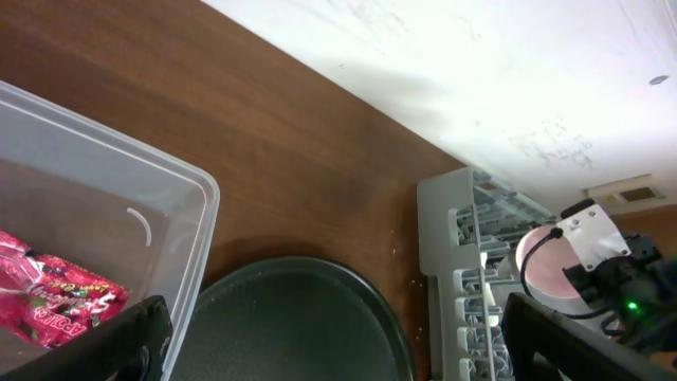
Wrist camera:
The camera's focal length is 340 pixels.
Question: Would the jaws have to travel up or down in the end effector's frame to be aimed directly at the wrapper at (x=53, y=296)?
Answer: down

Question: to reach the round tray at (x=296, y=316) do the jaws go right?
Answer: No.

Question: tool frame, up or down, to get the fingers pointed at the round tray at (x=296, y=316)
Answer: down

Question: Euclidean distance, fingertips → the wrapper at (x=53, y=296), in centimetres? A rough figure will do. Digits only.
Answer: 27

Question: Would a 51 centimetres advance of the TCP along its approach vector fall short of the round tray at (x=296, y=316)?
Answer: No.

